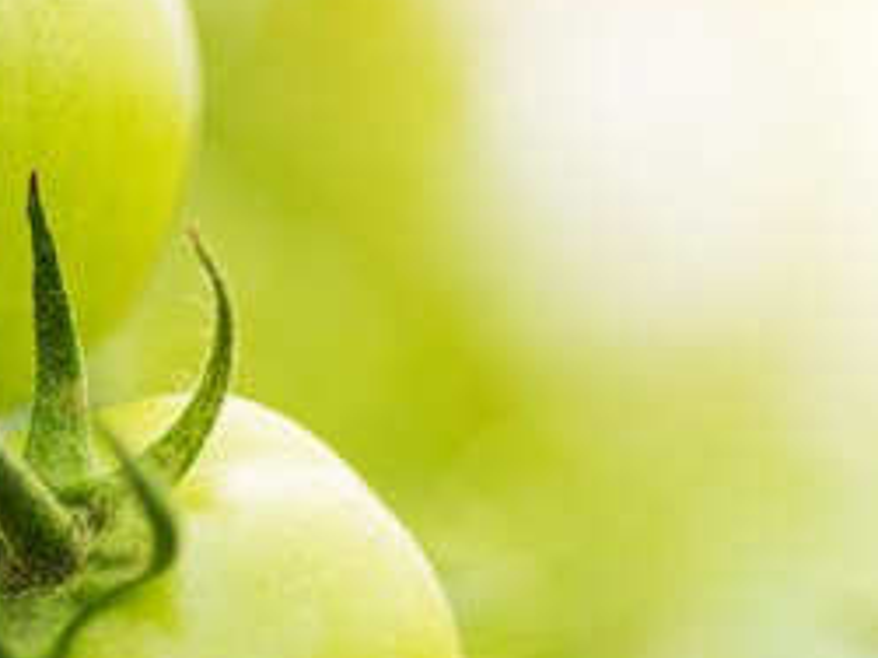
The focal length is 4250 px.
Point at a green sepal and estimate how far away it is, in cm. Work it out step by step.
Pixel: (57, 369)
Edge pixels: (36, 176), (68, 495)
Size in the image = sqrt((68 - 36)**2 + (495 - 176)**2) = 321 px
True size ~ 3.0 cm
Distance = focal length * true size / size in the image = 4250 * 3.0 / 321 = 39.7 cm
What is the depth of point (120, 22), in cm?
43.4
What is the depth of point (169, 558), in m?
0.387
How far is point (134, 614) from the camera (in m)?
0.392
